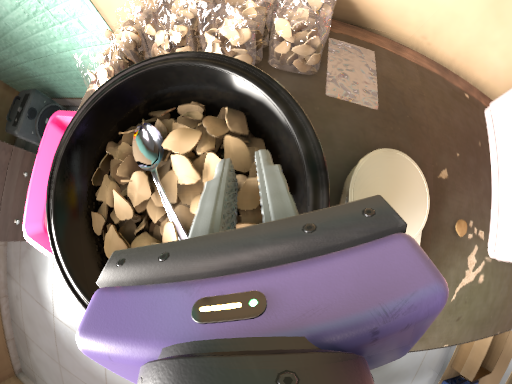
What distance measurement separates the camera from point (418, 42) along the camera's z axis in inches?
13.17

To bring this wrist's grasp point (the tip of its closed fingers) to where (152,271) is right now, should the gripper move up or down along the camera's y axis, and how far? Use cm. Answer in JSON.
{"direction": "down", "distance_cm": 4.7}

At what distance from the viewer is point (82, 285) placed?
196mm

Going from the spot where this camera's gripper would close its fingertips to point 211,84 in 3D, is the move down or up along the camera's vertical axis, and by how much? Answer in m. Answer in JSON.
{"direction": "up", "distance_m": 0.110}

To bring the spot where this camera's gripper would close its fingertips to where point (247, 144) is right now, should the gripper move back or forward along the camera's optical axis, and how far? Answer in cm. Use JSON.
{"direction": "forward", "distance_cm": 7.8}

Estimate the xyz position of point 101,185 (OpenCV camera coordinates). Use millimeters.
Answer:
(-215, -9, 263)

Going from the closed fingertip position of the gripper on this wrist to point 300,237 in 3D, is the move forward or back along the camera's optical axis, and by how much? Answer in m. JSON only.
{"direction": "back", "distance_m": 0.118}

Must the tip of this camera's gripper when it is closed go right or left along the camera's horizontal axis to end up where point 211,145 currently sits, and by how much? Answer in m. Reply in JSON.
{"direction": "left", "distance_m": 0.039}

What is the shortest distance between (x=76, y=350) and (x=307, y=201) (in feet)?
6.030

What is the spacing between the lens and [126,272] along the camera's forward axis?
0.068 metres

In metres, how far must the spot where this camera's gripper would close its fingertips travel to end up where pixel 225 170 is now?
0.031

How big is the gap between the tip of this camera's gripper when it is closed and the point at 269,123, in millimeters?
83

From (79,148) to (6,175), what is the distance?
1.333 m

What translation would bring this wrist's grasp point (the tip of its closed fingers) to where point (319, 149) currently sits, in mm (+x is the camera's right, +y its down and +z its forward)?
(68, -20, 20)

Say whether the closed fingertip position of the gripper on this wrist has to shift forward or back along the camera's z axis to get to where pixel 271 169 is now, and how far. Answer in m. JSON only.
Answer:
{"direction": "back", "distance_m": 0.046}

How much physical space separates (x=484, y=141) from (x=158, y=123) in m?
0.667

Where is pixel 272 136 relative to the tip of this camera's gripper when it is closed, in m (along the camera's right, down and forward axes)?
(0.027, -0.043, 0.066)

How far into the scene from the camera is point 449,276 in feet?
0.961

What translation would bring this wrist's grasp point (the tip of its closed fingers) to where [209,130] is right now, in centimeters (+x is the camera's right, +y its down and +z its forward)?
(-4.3, -4.8, 5.5)

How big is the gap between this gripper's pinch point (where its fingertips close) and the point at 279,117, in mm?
72
